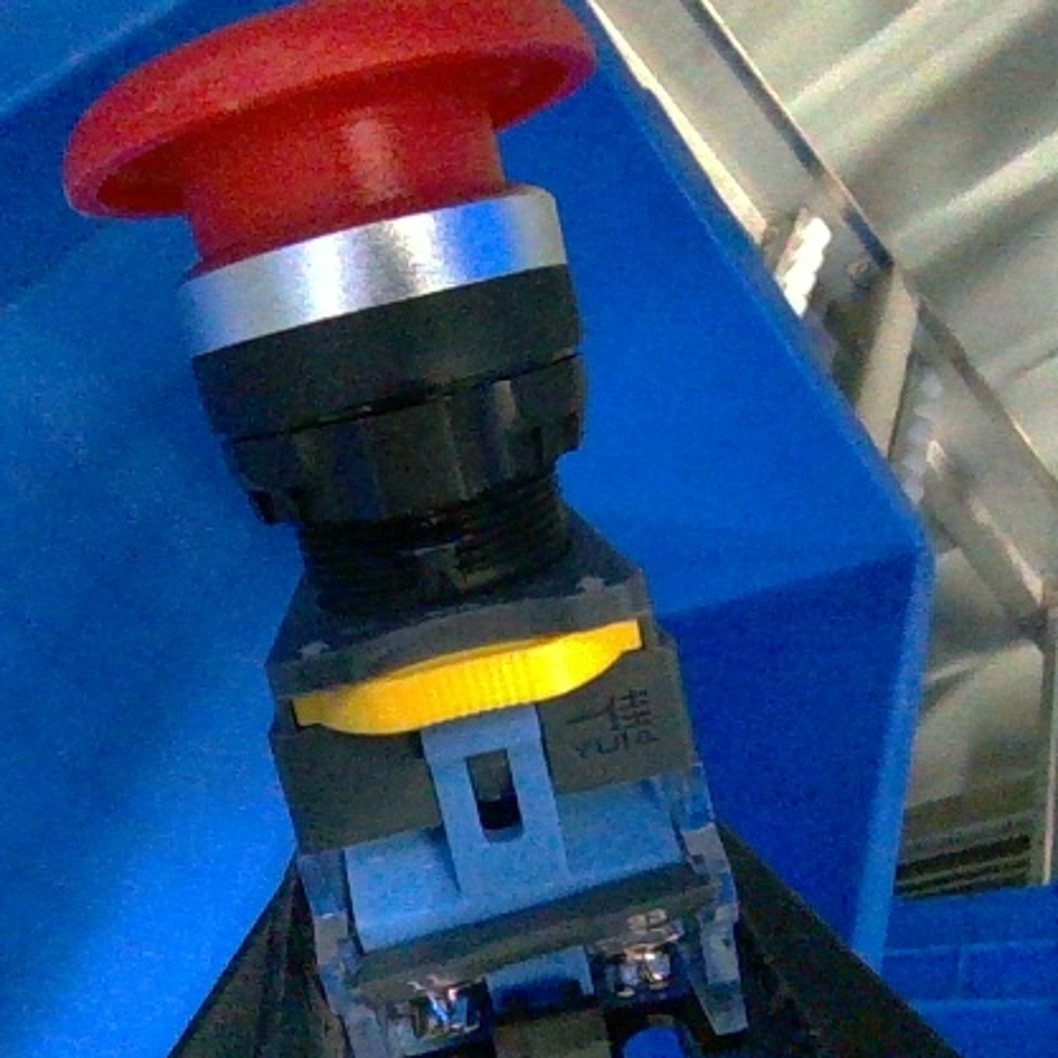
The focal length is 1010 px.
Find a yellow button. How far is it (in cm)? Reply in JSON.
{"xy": [506, 673], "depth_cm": 7.0}
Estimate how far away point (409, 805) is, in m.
0.076
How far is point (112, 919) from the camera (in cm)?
32.7
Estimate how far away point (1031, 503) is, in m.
0.930
